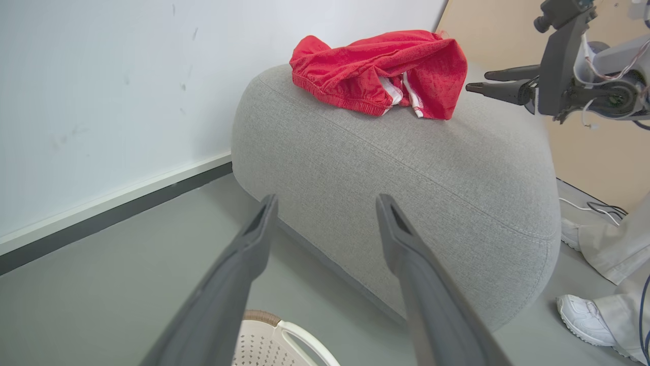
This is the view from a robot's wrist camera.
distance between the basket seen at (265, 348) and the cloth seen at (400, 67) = 17.0 inches.
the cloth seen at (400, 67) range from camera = 13.7 inches.
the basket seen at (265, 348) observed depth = 12.5 inches.
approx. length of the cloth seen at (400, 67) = 9.8 inches.
